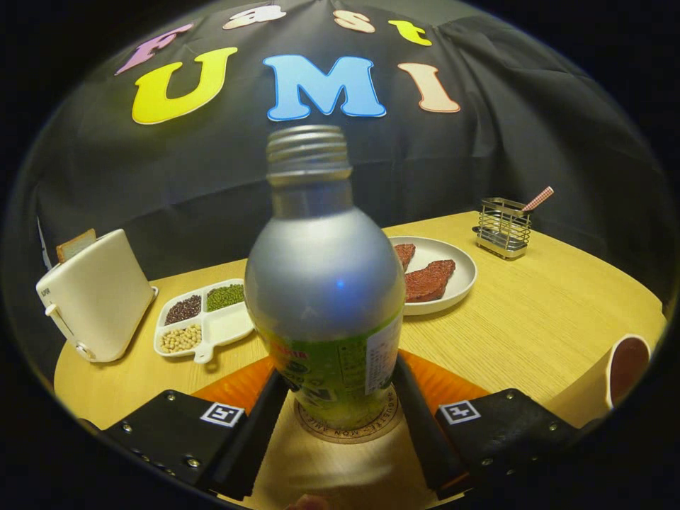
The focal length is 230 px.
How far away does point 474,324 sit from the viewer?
213 millimetres

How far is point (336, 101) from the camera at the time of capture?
1.616 ft

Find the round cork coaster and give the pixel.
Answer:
(344, 428)

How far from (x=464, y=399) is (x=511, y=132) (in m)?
0.948

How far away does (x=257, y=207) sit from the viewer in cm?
51.0

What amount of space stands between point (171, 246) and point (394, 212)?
0.616 metres

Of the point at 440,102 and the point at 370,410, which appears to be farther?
the point at 440,102

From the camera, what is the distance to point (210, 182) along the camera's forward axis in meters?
0.450

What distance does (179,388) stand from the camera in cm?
15.3

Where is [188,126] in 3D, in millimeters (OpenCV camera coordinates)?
(-357, -354, 374)

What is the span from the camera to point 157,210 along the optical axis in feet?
1.362

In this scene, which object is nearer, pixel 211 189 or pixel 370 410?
pixel 370 410

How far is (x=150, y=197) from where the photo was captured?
39.7cm

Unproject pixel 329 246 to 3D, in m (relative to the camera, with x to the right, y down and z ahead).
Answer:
(-0.003, -0.003, 0.069)

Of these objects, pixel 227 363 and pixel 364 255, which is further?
pixel 227 363

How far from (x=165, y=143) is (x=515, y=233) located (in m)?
0.813

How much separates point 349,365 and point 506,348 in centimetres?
20.2

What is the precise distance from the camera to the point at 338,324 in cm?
6.6

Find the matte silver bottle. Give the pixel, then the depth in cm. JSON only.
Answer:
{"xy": [325, 283], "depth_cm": 6.5}
